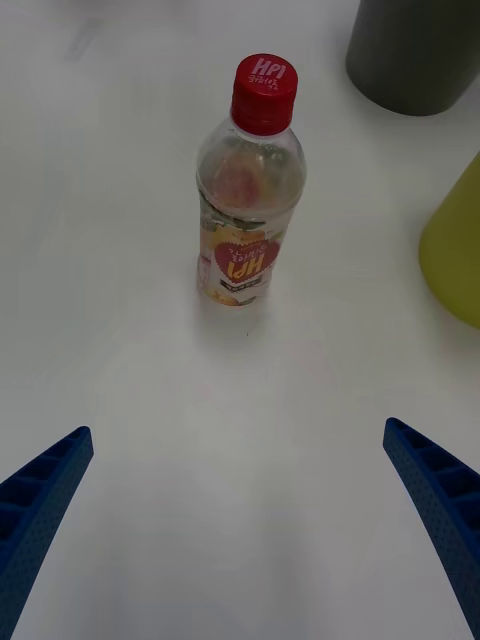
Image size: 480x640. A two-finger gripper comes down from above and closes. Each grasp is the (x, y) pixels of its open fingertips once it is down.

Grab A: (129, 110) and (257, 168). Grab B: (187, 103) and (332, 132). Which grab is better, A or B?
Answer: B

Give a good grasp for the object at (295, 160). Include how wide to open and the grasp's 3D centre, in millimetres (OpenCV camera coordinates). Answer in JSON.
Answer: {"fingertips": [[195, 102], [321, 158]], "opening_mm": 74, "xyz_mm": [11, -102, 206]}

